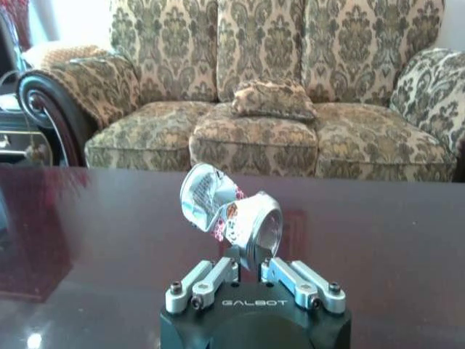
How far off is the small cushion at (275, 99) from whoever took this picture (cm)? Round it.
115
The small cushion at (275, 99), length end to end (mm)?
379
